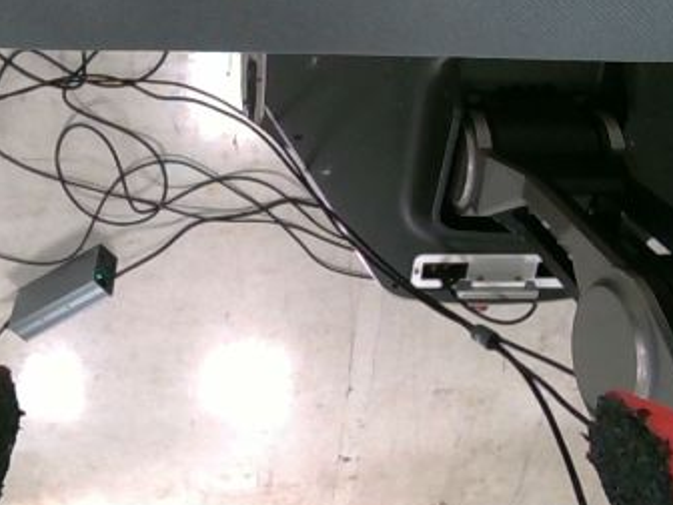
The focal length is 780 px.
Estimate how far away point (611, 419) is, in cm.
9.5
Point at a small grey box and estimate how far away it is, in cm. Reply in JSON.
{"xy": [63, 297], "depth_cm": 138.1}
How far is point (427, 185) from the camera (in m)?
0.95
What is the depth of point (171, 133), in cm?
129.3
